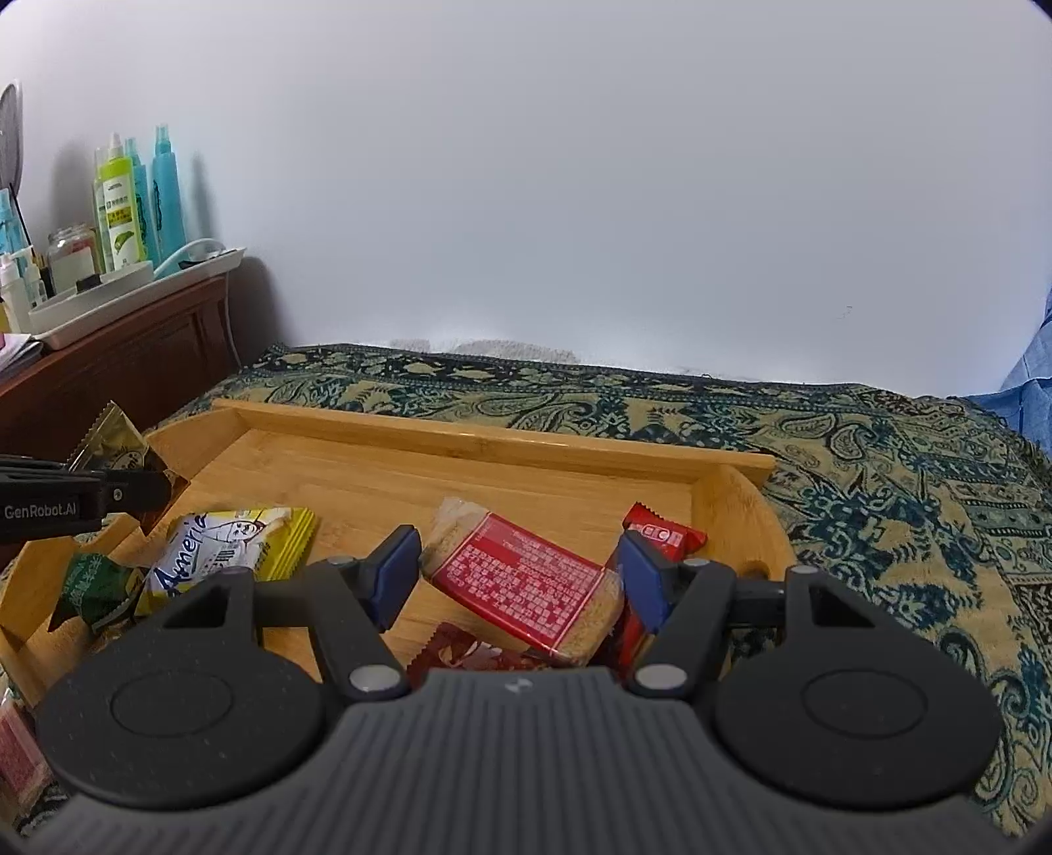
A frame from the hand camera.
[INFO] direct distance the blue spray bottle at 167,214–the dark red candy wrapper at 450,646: 63 cm
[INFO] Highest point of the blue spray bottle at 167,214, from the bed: 29 cm
